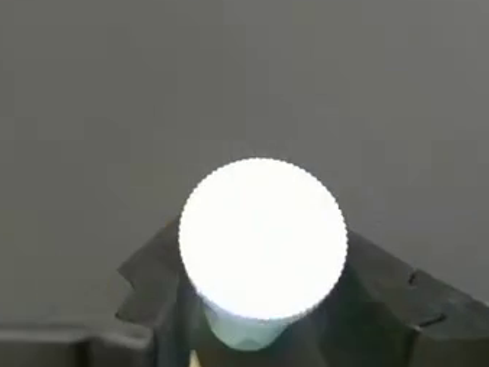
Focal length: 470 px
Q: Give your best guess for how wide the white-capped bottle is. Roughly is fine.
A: The width of the white-capped bottle is 27 mm.
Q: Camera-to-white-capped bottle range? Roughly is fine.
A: The camera's distance to the white-capped bottle comes out to 74 mm.
